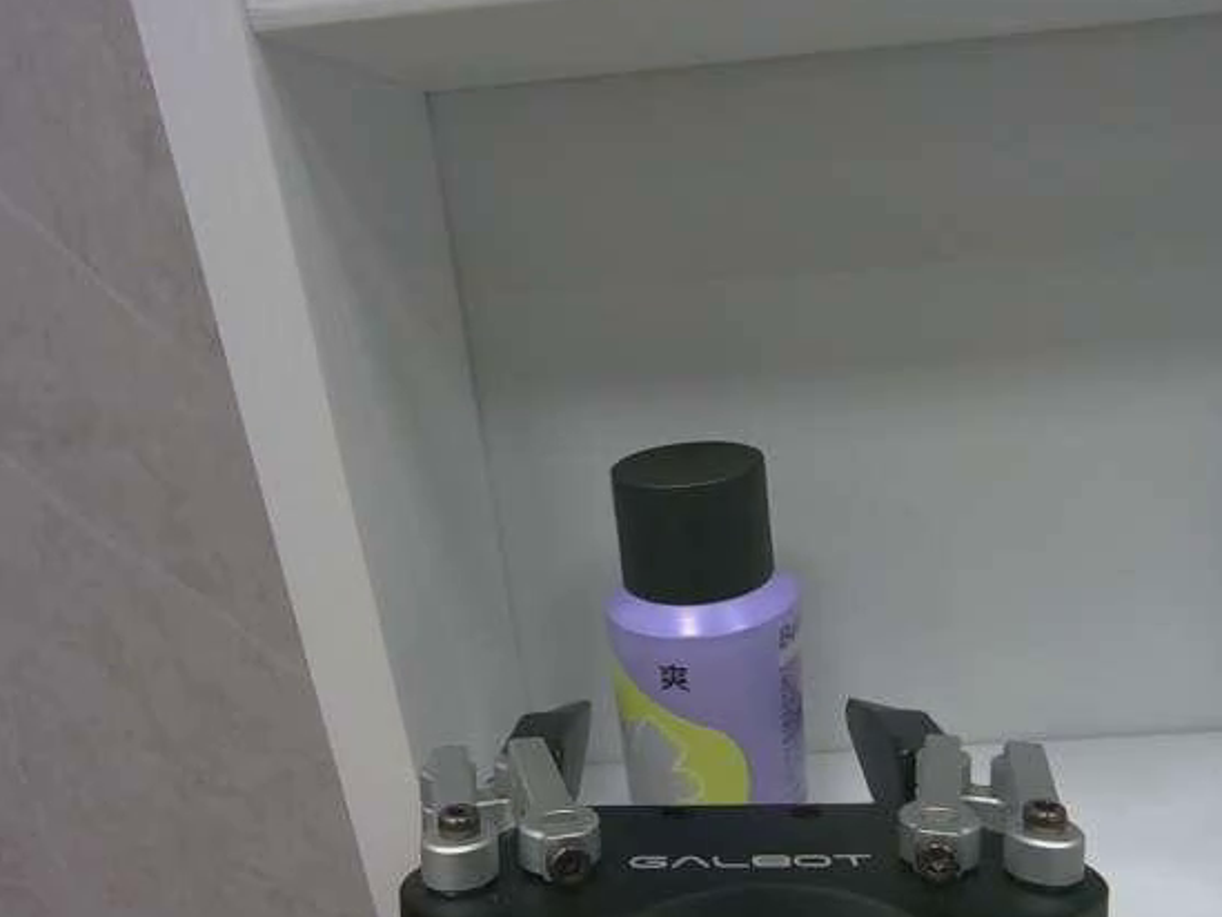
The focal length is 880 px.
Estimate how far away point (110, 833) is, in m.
0.324
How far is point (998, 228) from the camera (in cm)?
23.1
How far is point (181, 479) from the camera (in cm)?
27.4
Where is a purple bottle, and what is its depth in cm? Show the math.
Pixel: (704, 615)
Edges: (609, 627), (798, 620)
Apparent span = sqrt((798 - 609)**2 + (627 - 620)**2) = 189 px
Physical span ~ 4.1 cm
Distance = focal length * physical span / apparent span = 880 * 4.1 / 189 = 19.1 cm
